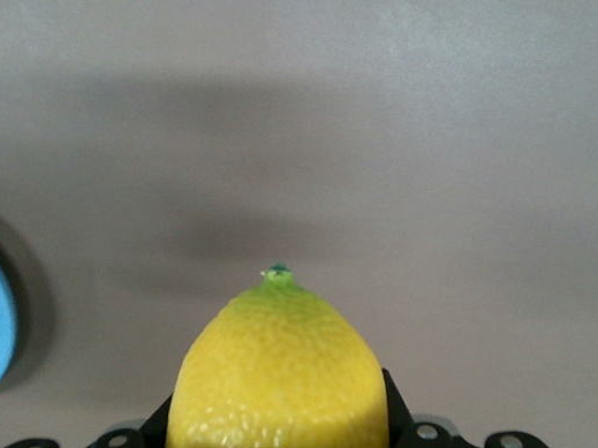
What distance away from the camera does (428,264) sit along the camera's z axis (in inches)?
13.03

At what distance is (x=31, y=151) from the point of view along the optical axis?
1.071 ft

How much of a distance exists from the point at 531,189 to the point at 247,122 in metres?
0.205

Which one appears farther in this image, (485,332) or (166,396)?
(166,396)

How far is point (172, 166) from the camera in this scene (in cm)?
32.2

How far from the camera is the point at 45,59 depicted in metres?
0.305

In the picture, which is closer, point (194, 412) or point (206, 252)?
point (194, 412)

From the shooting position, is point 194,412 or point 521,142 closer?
point 194,412

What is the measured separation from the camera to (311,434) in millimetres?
100

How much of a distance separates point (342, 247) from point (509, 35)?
180mm

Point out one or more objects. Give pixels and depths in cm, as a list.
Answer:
- lemon [280,389]: 10.4 cm

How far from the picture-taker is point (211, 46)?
0.966 feet

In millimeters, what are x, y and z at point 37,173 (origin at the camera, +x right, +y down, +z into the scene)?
(-191, -37, 331)

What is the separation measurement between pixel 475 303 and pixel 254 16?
0.261 m

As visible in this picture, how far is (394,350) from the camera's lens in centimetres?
35.7

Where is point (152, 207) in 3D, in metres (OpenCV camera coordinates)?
(-0.108, -0.012, 0.333)

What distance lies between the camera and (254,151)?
314mm

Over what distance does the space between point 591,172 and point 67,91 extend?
0.368 meters
